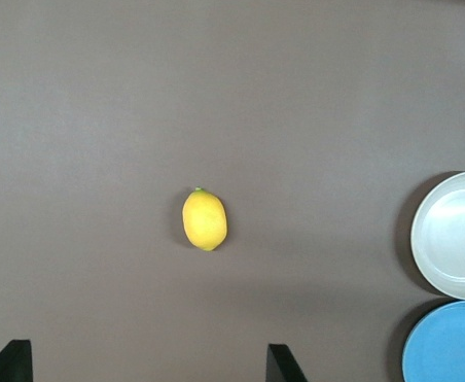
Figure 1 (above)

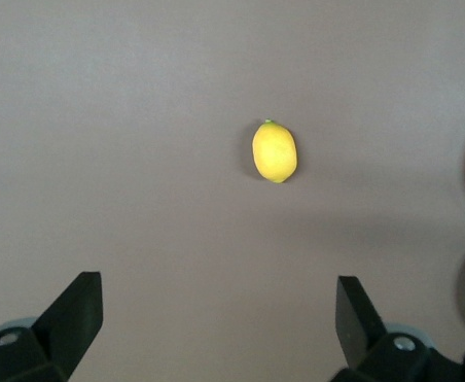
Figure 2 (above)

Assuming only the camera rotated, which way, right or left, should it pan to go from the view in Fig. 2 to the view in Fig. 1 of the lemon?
right
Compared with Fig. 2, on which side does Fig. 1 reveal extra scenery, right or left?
right
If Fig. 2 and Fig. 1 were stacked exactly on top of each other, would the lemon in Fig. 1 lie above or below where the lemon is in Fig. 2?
below
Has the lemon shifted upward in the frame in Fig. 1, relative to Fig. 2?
no
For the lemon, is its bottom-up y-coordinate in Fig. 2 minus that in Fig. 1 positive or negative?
positive
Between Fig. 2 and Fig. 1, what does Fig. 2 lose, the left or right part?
right
